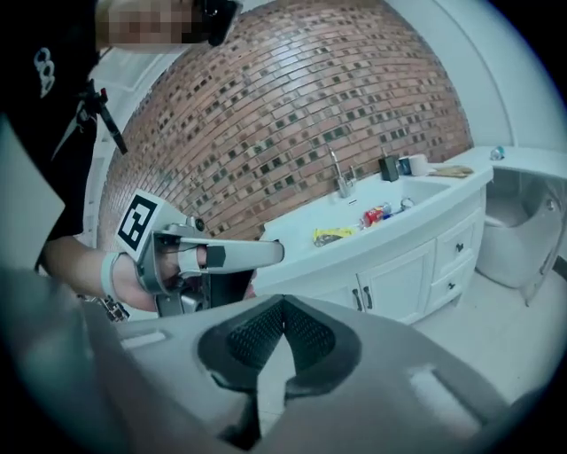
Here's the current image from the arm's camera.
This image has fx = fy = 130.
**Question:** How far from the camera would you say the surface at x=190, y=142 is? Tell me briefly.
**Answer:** Around 71.3cm.

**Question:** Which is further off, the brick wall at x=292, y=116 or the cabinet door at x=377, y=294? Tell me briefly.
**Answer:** The brick wall, by depth.

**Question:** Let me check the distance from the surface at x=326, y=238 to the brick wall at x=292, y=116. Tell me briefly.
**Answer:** It's about 67.6cm.

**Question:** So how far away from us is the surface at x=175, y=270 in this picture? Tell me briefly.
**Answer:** 9.9cm or so.

